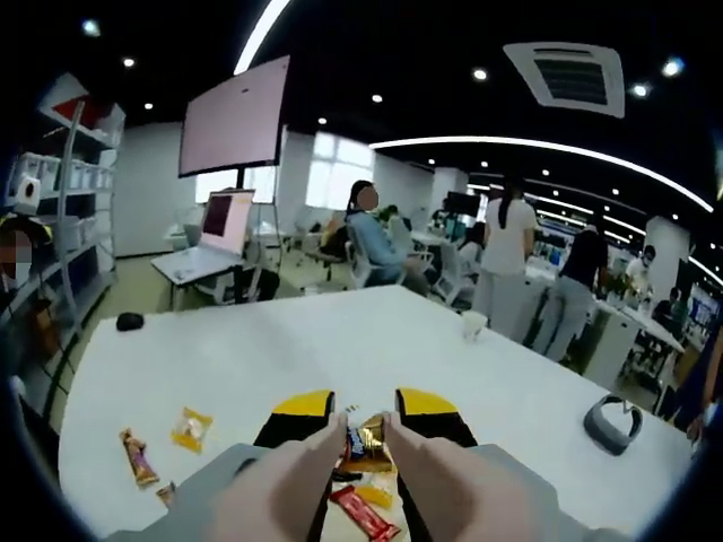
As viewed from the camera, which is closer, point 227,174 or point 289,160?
point 227,174

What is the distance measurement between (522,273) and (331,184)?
448.5 cm

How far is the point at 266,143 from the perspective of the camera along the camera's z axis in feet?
1.717

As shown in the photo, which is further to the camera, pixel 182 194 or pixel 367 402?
pixel 182 194

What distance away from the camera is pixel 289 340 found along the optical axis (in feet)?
1.785

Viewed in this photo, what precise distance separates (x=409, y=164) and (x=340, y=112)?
2.817 m

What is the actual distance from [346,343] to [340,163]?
516.9 cm

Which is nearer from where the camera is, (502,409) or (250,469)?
(250,469)

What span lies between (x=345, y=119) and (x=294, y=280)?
3.434 metres

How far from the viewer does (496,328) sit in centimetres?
162.0

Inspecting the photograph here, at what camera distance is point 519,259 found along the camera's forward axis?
139.9 cm

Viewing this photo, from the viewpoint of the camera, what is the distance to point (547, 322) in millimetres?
1590

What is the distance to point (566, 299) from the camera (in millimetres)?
1412

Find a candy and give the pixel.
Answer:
[363, 443]

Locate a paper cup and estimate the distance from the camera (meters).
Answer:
(475,326), 0.631 meters

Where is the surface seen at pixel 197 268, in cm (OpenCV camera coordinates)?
(-53.2, -3.6, 62.1)

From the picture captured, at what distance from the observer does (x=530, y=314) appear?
6.490ft

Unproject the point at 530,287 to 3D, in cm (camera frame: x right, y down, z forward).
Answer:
(159.7, 7.6, 192.2)

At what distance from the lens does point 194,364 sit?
1.240 ft
